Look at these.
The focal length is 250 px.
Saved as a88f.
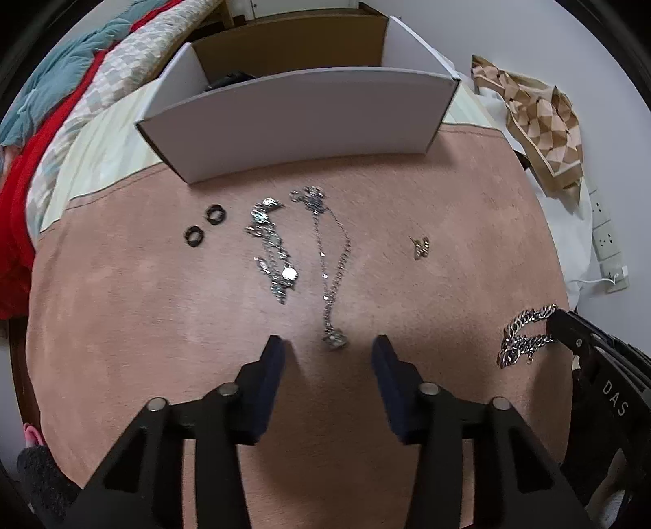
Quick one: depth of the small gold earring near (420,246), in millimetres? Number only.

141

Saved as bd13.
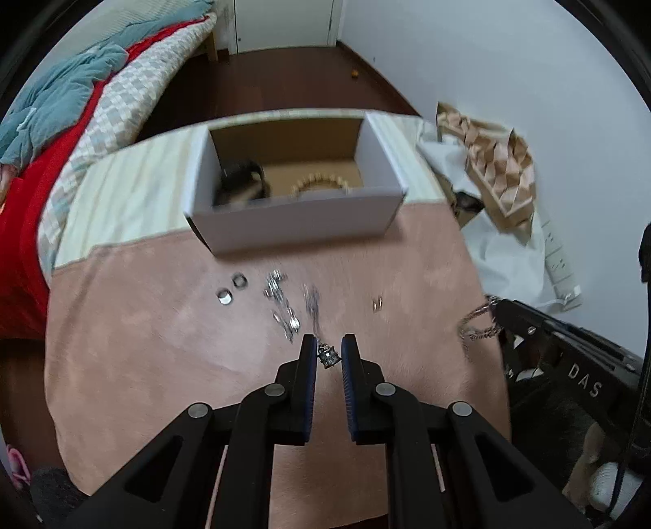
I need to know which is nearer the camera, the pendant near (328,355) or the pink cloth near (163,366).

pendant

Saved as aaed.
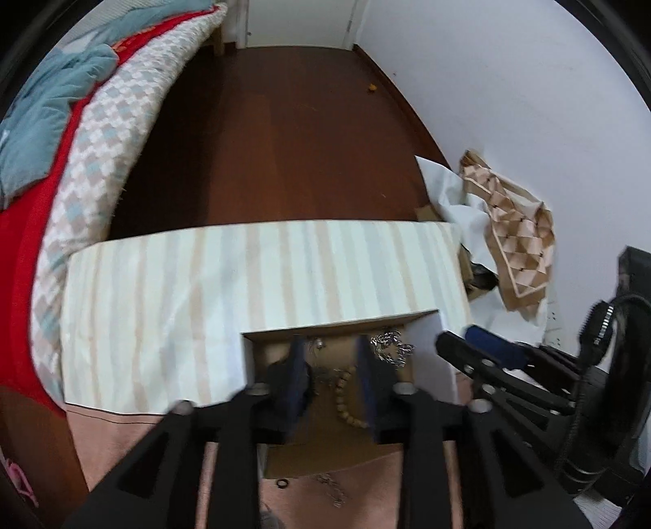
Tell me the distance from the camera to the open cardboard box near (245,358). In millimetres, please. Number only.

177

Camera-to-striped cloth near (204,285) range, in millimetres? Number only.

248

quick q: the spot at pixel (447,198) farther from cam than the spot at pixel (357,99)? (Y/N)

N

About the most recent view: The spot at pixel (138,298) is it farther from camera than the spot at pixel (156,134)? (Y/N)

N

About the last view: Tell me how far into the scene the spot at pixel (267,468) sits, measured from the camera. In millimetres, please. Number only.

156

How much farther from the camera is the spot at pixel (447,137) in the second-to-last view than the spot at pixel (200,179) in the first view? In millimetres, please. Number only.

529

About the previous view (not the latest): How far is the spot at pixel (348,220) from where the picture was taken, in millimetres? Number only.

222

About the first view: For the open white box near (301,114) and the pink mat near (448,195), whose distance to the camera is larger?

pink mat

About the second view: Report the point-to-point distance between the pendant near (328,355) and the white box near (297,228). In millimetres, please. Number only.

125

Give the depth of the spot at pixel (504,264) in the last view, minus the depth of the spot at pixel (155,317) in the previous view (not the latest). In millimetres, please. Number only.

409

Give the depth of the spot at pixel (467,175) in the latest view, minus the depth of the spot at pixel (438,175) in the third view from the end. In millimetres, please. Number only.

528

